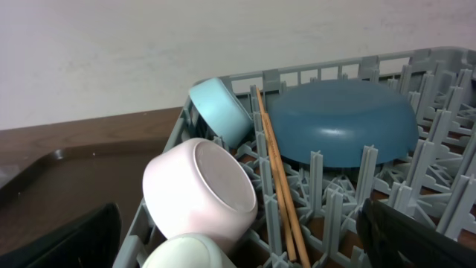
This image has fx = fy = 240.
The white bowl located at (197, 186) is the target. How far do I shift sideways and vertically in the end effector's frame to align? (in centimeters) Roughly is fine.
Move 3 cm to the left and 5 cm down.
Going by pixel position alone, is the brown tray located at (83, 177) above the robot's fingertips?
Yes.
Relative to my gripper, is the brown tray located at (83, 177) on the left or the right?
Left, I think.
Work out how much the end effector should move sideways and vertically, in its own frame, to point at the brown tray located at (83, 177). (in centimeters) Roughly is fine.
The sideways and vertical offset from the gripper's axis to the brown tray located at (83, 177) is 27 cm to the left and 17 cm down.
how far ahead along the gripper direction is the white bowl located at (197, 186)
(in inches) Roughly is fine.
4 in forward.
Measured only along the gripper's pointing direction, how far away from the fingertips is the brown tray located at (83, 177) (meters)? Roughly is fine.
I'd say 0.28 m.
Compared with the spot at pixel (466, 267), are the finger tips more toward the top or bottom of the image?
The finger tips are closer to the top edge than the spot at pixel (466, 267).
